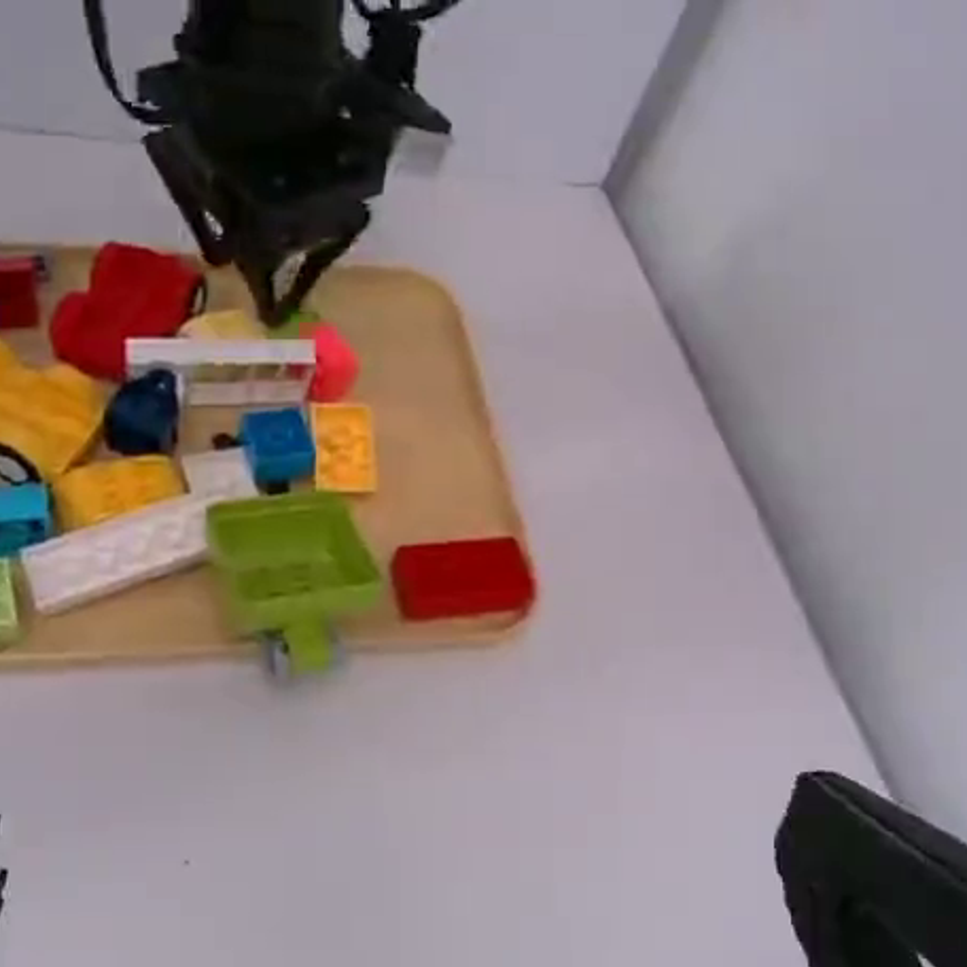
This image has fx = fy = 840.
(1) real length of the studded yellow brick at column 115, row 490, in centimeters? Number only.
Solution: 5.8
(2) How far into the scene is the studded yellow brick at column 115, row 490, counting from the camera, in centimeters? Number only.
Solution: 39.5
